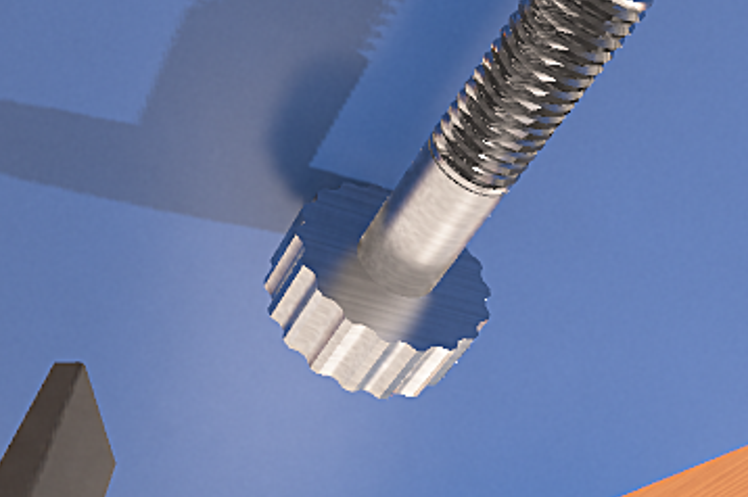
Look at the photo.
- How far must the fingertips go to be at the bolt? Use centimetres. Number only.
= 8.1
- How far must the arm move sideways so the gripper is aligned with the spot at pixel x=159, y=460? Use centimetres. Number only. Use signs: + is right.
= -8.8
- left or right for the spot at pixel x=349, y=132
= left
